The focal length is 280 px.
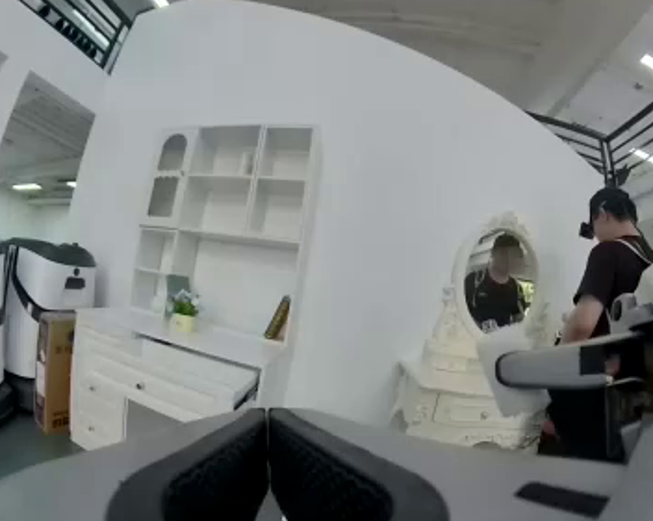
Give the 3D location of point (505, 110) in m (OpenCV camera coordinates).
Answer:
(1.198, -0.970, 1.637)

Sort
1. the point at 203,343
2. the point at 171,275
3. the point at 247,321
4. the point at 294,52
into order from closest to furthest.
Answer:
the point at 203,343 → the point at 171,275 → the point at 247,321 → the point at 294,52

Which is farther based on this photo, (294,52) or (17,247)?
(294,52)

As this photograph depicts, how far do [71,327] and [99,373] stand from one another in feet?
2.156

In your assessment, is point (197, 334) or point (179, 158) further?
point (179, 158)

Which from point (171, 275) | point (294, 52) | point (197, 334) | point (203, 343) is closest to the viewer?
point (203, 343)

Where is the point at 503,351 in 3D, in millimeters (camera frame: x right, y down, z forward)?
(139, 68, 201)

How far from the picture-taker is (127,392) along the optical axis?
0.672 meters

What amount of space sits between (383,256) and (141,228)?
1391mm

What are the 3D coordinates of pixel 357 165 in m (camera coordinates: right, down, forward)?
(0.187, -0.549, 1.615)

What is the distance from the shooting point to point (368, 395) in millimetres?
1438

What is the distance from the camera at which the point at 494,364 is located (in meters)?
0.201

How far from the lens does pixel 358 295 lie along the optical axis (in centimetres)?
152.0

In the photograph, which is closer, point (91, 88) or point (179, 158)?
point (179, 158)

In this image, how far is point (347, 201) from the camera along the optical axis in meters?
1.591

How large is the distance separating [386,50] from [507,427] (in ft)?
7.367

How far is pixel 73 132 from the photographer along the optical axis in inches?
89.55

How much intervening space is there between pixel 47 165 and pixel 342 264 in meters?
4.916

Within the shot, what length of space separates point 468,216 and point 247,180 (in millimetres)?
1237

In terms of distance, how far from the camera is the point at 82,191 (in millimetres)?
1767

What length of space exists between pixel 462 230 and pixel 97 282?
97.29 inches

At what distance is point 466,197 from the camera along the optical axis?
1565 mm

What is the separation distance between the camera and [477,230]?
149.9 cm
